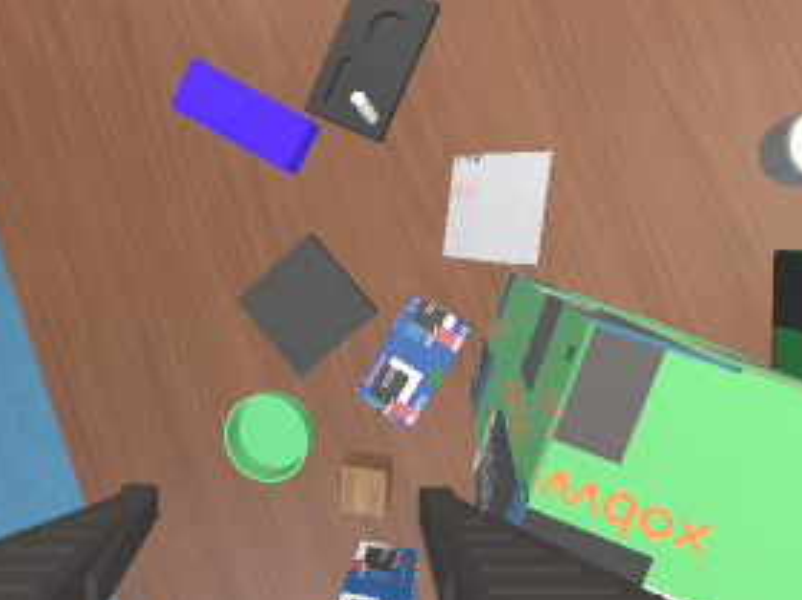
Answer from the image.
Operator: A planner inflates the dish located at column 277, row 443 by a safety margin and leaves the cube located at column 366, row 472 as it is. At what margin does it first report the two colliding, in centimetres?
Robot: 2 cm
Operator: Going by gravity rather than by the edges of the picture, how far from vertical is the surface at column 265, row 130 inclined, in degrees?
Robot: 90 degrees
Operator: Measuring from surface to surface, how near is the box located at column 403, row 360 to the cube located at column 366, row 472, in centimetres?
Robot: 2 cm
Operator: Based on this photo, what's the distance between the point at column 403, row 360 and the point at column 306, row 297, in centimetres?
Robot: 7 cm
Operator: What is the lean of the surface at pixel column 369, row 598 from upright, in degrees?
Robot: 0 degrees
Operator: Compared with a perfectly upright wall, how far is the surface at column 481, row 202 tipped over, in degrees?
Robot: 54 degrees
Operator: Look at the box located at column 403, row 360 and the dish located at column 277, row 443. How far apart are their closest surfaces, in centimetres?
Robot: 3 cm
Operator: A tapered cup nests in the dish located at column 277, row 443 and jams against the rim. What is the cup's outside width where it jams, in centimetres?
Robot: 5 cm
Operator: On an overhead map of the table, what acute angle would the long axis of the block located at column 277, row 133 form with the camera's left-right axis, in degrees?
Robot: 30 degrees
